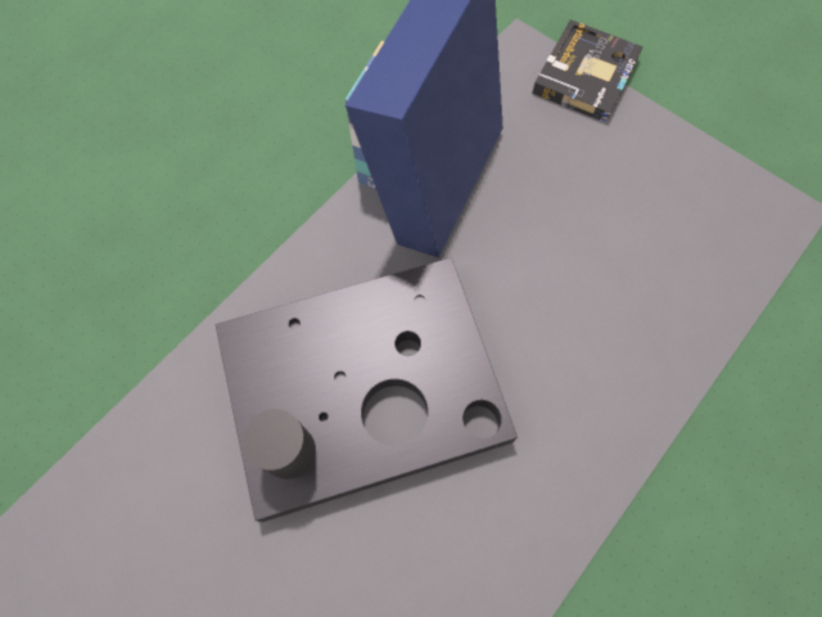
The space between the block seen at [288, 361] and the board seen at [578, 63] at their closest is 8 inches.
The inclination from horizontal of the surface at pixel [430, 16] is 11°.
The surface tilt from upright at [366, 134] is 0°.
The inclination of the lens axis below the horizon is 69°.
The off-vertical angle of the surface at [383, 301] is 90°.
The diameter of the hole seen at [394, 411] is 2 inches.
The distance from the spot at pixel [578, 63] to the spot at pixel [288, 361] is 15 inches.
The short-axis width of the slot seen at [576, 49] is 1 inch.
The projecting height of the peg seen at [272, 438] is 2 inches.
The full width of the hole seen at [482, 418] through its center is 1 inch.
